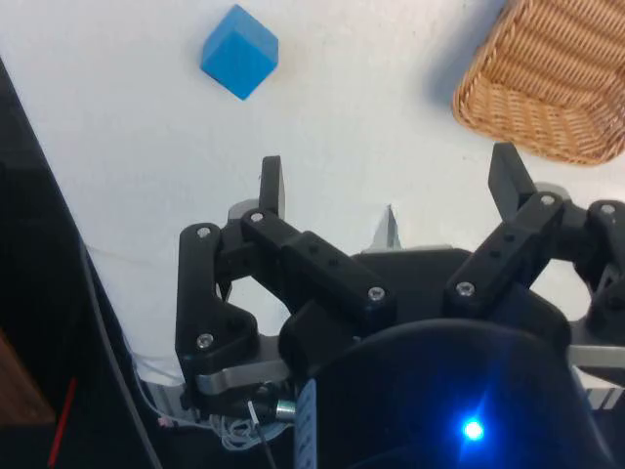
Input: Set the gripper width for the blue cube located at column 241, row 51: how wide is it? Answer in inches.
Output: About 2.6 inches.
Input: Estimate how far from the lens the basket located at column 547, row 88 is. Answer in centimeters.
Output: About 58.0 centimeters.
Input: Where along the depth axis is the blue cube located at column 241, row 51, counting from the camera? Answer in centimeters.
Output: About 50.9 centimeters.
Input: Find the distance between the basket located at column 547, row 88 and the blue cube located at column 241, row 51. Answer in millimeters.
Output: About 297 millimeters.
